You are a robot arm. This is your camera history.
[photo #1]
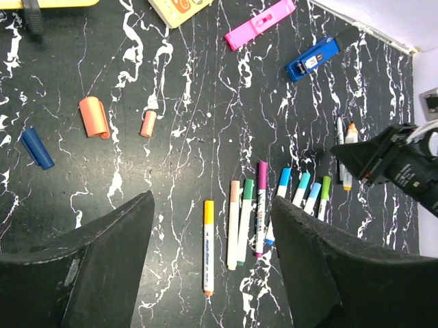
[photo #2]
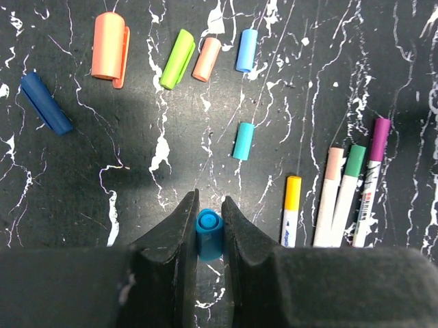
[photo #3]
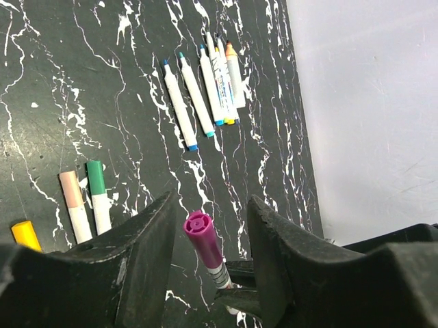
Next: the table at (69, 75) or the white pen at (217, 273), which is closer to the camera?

The white pen

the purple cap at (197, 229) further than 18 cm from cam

Nope

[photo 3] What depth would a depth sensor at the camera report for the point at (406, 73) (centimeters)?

53.6 cm

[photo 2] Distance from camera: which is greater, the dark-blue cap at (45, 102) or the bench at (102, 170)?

The bench

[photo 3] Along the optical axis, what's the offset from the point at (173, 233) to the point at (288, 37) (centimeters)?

45.4 cm

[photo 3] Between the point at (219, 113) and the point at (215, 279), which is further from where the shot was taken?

The point at (219, 113)

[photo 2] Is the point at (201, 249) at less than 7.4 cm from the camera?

Nope

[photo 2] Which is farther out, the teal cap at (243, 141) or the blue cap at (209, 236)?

The teal cap

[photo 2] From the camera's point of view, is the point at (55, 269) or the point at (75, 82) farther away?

The point at (75, 82)

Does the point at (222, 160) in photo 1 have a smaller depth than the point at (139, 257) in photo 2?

Nope

